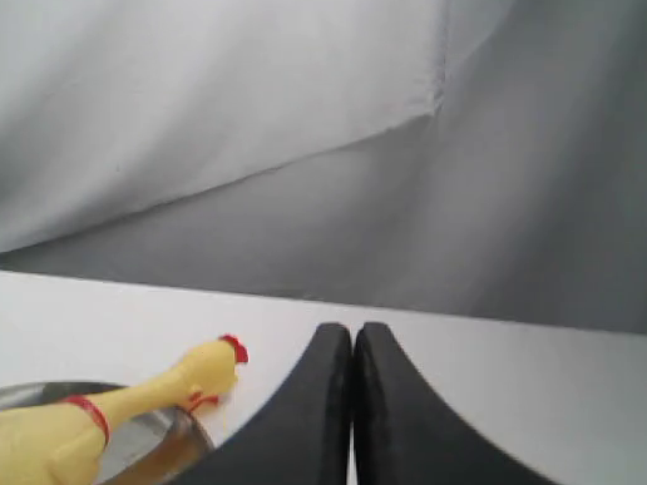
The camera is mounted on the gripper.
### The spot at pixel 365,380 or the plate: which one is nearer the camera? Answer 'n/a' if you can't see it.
The spot at pixel 365,380.

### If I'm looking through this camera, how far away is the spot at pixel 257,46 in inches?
35.7 inches.

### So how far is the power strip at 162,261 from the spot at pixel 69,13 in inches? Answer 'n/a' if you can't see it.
n/a

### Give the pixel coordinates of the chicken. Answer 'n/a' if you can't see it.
19,448

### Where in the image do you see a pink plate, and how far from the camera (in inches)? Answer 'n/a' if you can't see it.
n/a

